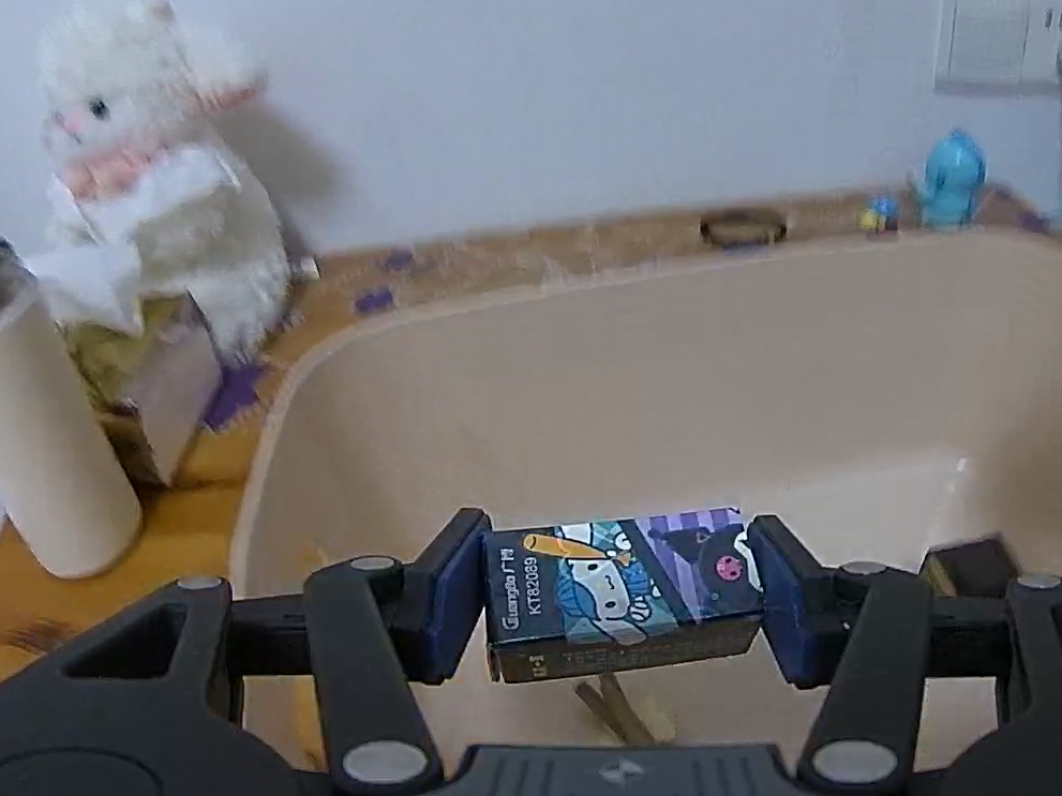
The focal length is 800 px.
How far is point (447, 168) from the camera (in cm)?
54.9
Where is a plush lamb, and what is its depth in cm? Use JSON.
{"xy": [135, 86], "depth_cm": 37.1}
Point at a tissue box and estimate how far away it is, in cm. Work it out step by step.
Position in the image: (664, 588)
Endpoints: (614, 519), (630, 669)
Span in pixels = √((630 − 614)² + (669 − 519)²) = 151 px
True span ≈ 2.7 cm
Depth = focal length × true span ÷ span in pixels = 800 × 2.7 ÷ 151 = 14.3 cm
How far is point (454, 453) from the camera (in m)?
0.292
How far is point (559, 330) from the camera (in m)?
0.279
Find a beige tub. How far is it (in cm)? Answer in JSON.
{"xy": [891, 400], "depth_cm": 33.0}
